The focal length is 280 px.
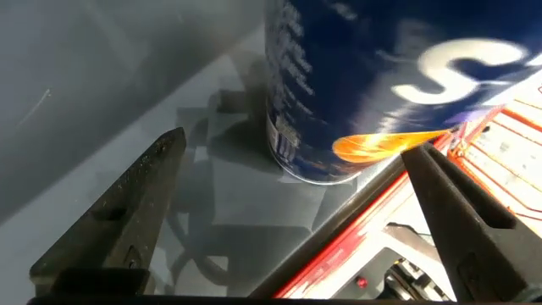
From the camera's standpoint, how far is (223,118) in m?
0.171

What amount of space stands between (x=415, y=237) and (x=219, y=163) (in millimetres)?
836

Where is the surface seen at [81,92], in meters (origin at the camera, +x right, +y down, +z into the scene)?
(-0.125, -0.042, 0.178)

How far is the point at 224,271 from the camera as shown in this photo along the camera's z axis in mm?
151

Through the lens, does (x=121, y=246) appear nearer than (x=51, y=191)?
Yes

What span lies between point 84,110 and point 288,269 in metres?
0.161

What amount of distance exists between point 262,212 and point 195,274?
0.050m

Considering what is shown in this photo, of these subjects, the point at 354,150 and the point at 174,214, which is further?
the point at 174,214

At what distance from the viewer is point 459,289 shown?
84 millimetres

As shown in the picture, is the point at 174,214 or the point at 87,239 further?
the point at 174,214

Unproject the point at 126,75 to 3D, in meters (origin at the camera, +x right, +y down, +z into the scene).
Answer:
(-0.096, -0.053, 0.180)

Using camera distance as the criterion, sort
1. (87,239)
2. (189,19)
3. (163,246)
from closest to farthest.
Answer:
(87,239) → (163,246) → (189,19)

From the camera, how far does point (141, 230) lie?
8.6 cm

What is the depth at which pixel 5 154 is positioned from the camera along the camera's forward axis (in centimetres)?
16.9

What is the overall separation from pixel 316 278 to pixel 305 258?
20 mm

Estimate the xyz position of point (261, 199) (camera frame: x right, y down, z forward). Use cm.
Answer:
(-0.6, 2.5, 16.0)

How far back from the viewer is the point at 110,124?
0.565 ft

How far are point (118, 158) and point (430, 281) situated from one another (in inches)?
38.13

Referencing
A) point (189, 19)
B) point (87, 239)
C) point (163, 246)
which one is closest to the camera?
point (87, 239)

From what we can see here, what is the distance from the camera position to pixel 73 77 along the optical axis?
0.180m

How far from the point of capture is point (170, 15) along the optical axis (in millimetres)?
189

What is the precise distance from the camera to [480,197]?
0.284 ft

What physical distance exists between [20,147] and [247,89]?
0.147 metres
